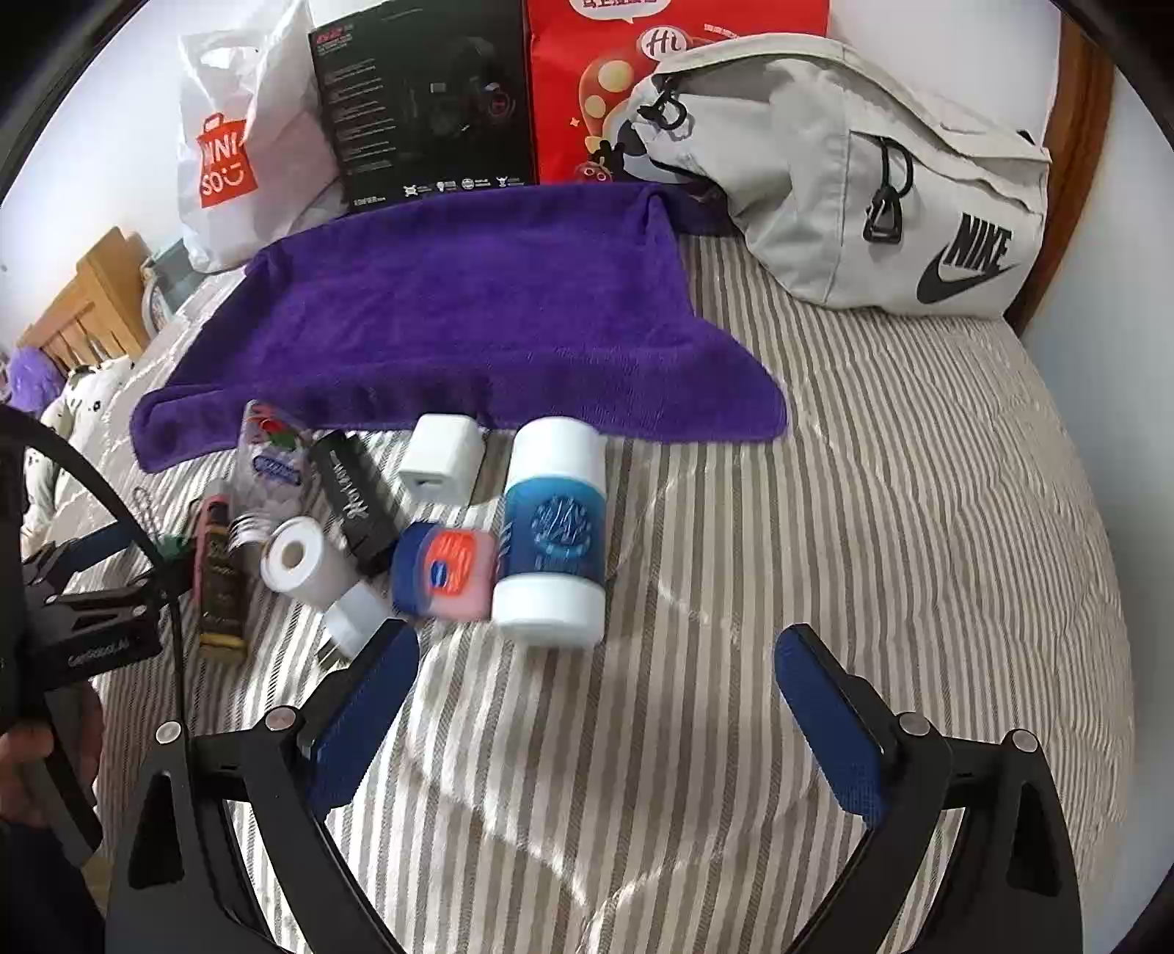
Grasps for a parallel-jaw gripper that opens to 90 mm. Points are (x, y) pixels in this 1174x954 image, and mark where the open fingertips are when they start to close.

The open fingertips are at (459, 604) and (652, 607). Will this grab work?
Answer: Yes

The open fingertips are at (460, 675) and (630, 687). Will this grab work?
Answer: No

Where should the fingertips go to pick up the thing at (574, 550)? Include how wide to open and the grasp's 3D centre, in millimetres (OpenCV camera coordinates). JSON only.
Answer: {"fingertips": [[481, 539], [635, 539]], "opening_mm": 56, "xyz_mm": [-14, 14, 161]}

